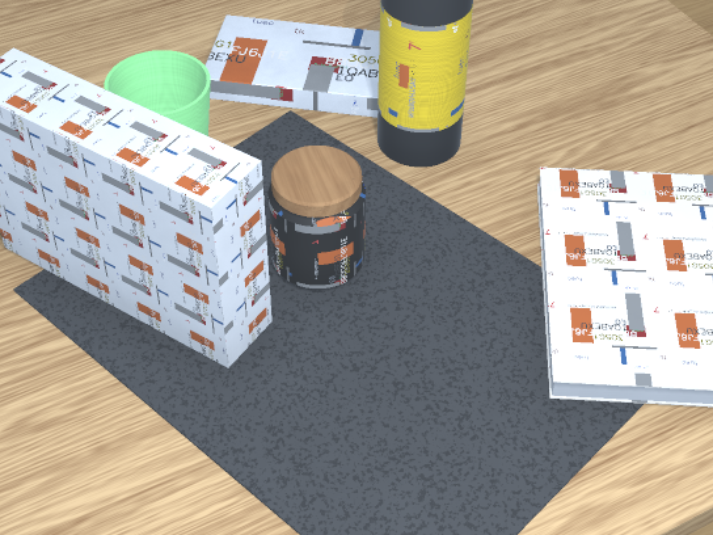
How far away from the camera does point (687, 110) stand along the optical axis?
1.142 m

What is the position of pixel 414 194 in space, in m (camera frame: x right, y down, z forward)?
(0.050, -0.063, 1.057)

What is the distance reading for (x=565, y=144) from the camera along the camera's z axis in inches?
43.61

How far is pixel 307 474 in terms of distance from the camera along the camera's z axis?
0.859m

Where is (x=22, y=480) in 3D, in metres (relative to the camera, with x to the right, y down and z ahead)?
(-0.233, 0.149, 0.857)

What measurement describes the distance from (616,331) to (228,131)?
40.6 cm

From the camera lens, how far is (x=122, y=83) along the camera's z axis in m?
1.005

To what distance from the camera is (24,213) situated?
0.953 m

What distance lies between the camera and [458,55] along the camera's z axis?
3.314 ft

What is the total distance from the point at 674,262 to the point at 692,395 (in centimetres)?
12.5

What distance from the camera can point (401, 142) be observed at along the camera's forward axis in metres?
1.070

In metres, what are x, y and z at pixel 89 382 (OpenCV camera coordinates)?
(-0.200, 0.086, 0.917)

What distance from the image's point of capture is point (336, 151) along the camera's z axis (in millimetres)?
952

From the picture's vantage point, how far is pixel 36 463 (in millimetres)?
867

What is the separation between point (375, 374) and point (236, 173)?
197mm
